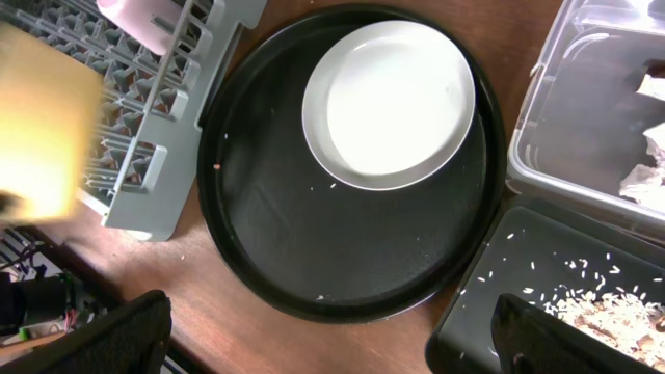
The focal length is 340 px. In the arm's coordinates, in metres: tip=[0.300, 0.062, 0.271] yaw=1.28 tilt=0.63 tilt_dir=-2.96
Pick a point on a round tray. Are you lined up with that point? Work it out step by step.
Round tray: pixel (345, 252)
Spot straight below the gripper: (414, 251)
Gap right in the image ≈ -0.076 m
Gap up in the image ≈ -0.004 m
Image right, in the arm's axes = (cos(yaw), sin(yaw)) = (cos(1.28), sin(1.28)) = (0.287, 0.958)
Image up, in the arm's axes = (-sin(yaw), cos(yaw)) = (-0.958, 0.287)
Move = gap right × image right + gap up × image up = -0.076 × (0.287, 0.958) + (-0.004) × (-0.958, 0.287) = (-0.018, -0.074) m
New position = tip + move = (0.300, 0.062) + (-0.018, -0.074) = (0.282, -0.012) m
Length of the move = √((-0.018)² + (-0.074)²) = 0.076 m
Lined up (within 0.02 m)? 0.076 ≥ 0.02, so no
